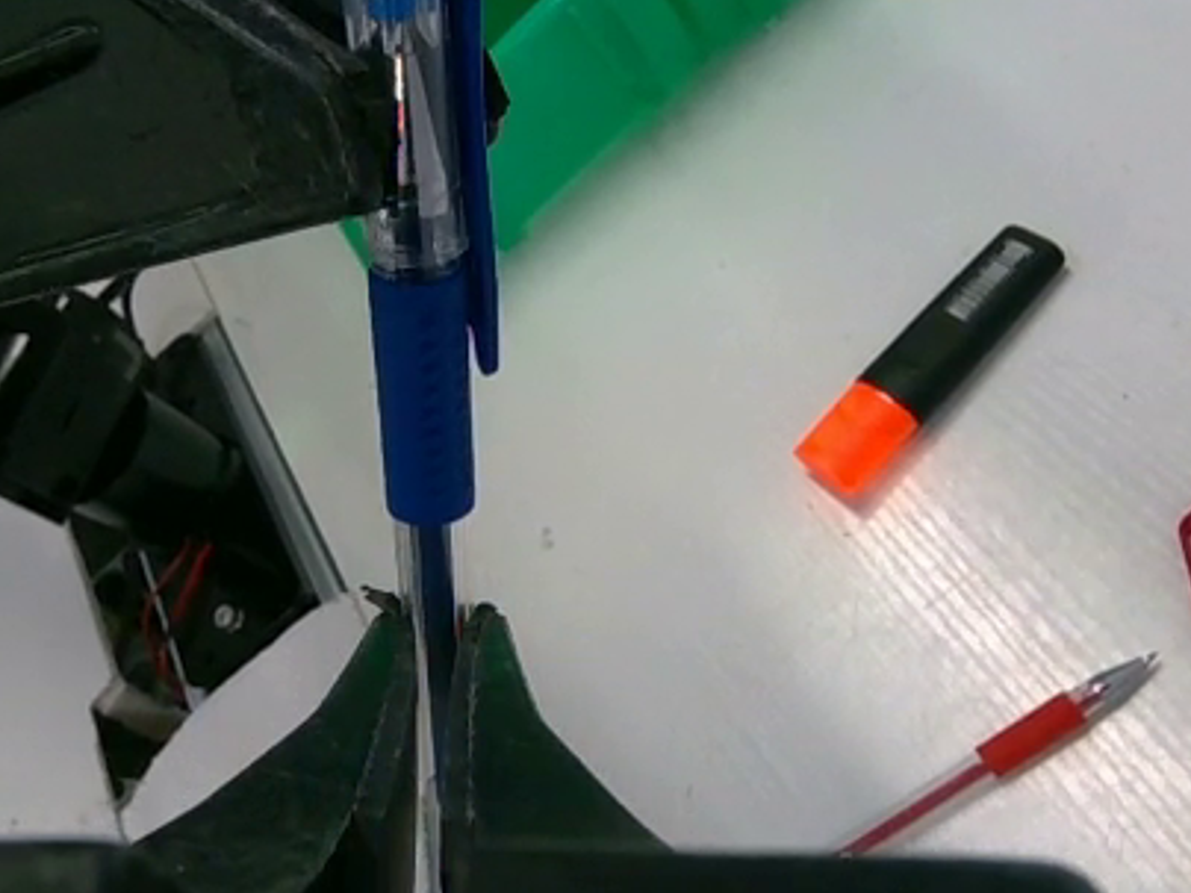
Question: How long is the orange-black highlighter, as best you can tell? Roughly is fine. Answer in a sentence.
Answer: I'd put the orange-black highlighter at 4 inches.

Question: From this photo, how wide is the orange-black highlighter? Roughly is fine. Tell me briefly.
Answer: Best guess: 1 inch.

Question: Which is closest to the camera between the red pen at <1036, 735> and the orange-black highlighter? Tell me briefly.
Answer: Going with the red pen.

